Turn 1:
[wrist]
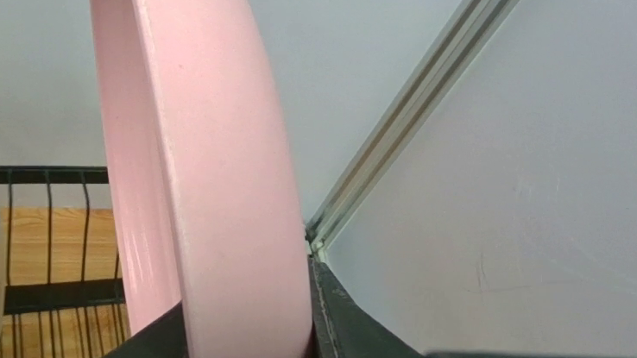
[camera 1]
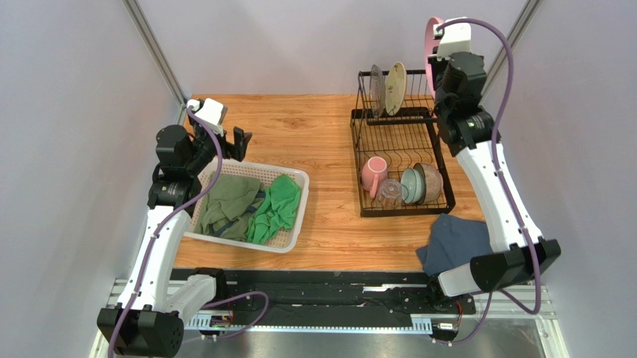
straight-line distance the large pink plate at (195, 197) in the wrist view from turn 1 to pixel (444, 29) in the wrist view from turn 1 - 52 centimeters.
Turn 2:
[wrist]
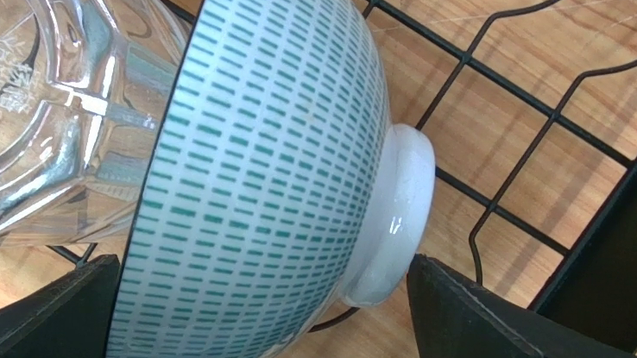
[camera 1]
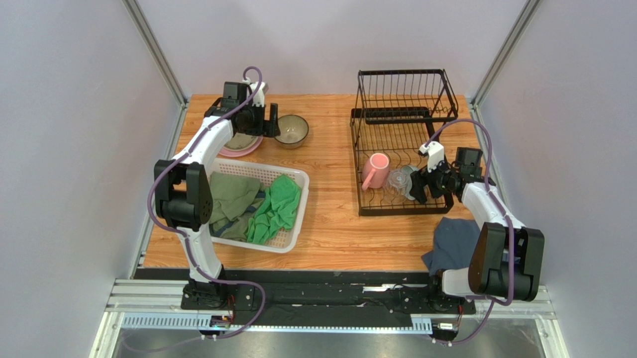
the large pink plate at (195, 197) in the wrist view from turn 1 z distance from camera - 8 centimeters.
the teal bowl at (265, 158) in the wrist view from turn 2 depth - 10 centimeters.
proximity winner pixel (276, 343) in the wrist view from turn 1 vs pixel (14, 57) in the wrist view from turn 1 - Pixel (276, 343) in the wrist view from turn 1.
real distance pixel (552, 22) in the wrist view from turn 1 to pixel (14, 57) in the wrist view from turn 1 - 45 centimeters.
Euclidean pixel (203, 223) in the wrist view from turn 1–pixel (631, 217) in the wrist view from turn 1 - 41 centimeters.
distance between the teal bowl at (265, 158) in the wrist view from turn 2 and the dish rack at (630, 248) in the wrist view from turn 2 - 13 centimeters.
